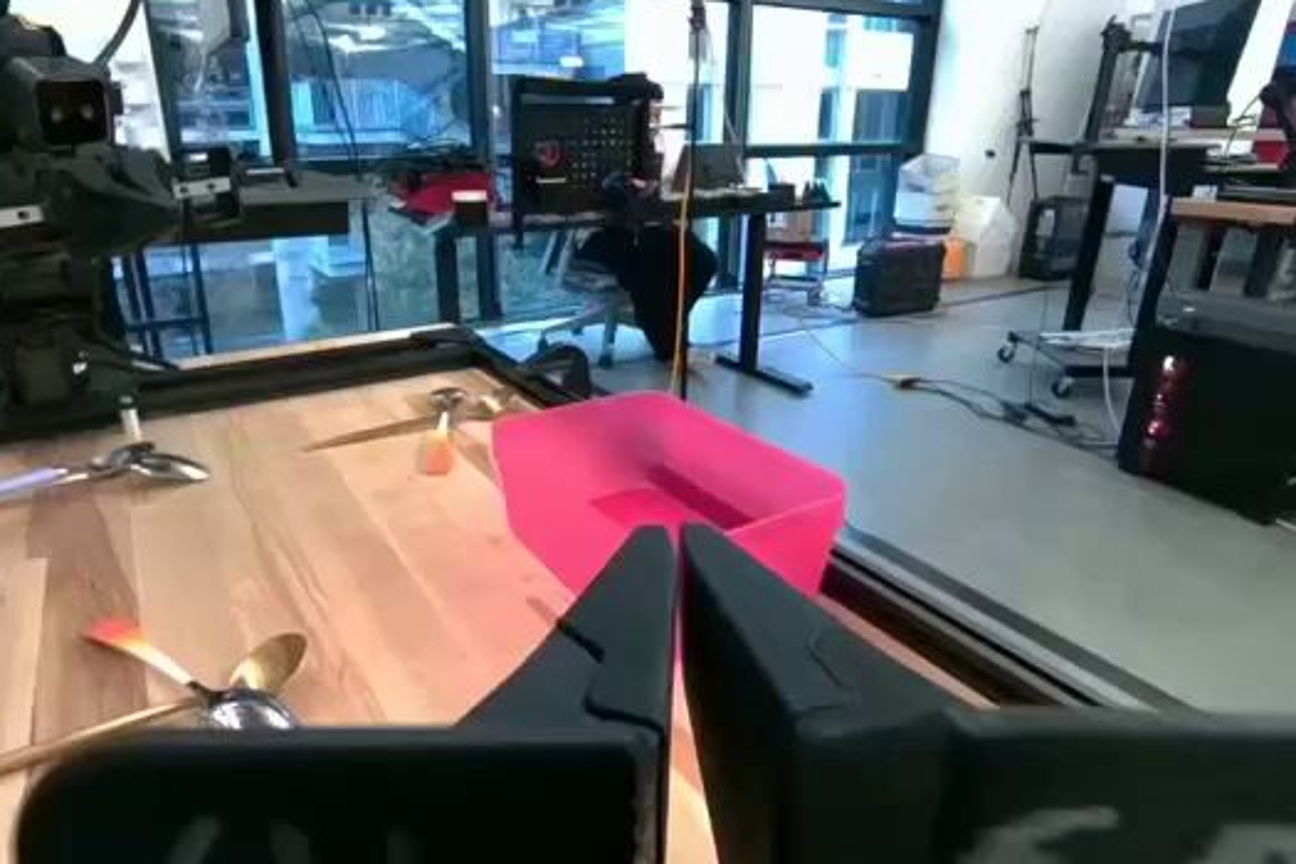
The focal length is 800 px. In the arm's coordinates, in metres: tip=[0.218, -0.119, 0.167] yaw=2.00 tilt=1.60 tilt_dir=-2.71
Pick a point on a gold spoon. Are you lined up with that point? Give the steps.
Gold spoon: at (270, 665)
Going straight down, the gripper lands: below the image
Error right in the image ≈ -0.160 m
Error up in the image ≈ 0.207 m
Image right, in the arm's axes = (cos(yaw), sin(yaw)) = (cos(2.00), sin(2.00)) = (-0.416, 0.909)
Image up, in the arm's axes = (-sin(yaw), cos(yaw)) = (-0.909, -0.416)
Move = error right × image right + error up × image up = -0.160 × (-0.416, 0.909) + 0.207 × (-0.909, -0.416) = (-0.122, -0.232) m
Target = tip + move = (0.218, -0.119) + (-0.122, -0.232) = (0.096, -0.351) m
Length of the move = √((-0.122)² + (-0.232)²) = 0.262 m
Lined up (within 0.02 m)? 0.262 ≥ 0.02, so no
